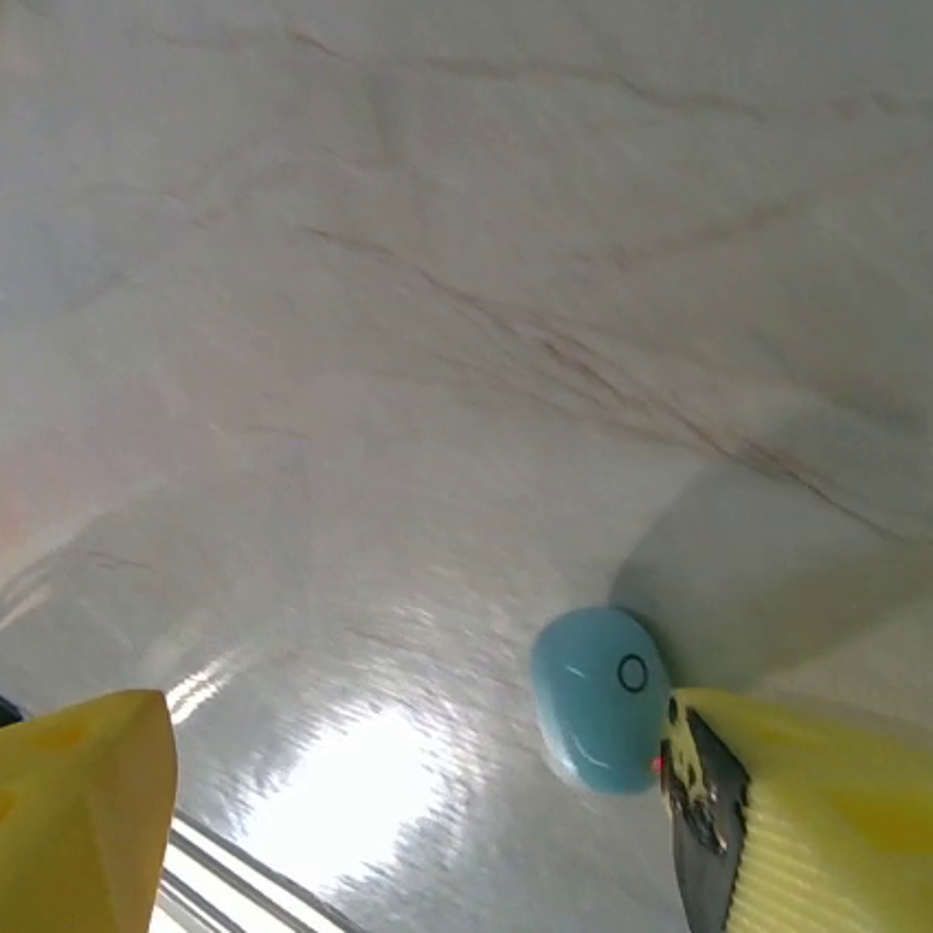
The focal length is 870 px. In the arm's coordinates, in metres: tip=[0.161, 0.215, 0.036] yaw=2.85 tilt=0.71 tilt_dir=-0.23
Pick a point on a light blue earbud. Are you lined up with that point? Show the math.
Light blue earbud: at (596, 664)
Going straight down, the gripper lands at: (539, 617)
Gap right in the image: about 0.009 m
Gap up in the image: about 0.001 m
Image right, in the arm's axes = (cos(yaw), sin(yaw)) = (cos(2.85), sin(2.85)) = (-0.958, 0.287)
Image up, in the arm's axes = (-sin(yaw), cos(yaw)) = (-0.287, -0.958)
Move = gap right * image right + gap up * image up = 0.009 * (-0.958, 0.287) + 0.001 * (-0.287, -0.958) = (-0.009, 0.002) m
Goal = tip + move = (0.161, 0.215) + (-0.009, 0.002) = (0.152, 0.217) m
Length of the move = sqrt((-0.009)^2 + 0.002^2) = 0.009 m
Lined up (within 0.02 m)? 0.009 < 0.02, so yes
